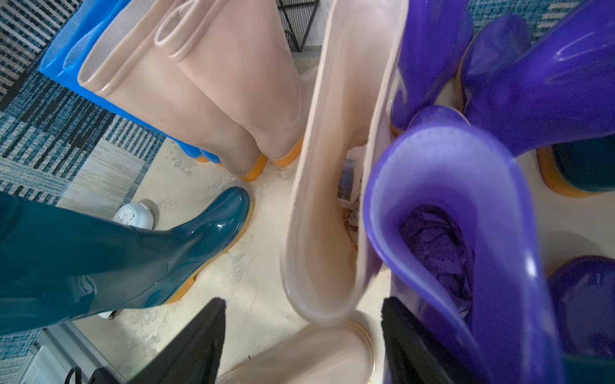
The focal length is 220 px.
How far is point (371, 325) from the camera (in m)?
0.30
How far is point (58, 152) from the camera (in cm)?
45.4
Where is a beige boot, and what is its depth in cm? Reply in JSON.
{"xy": [223, 39], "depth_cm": 21.6}
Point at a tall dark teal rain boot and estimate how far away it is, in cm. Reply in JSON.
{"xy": [82, 266], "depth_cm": 23.8}
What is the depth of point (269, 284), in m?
0.36
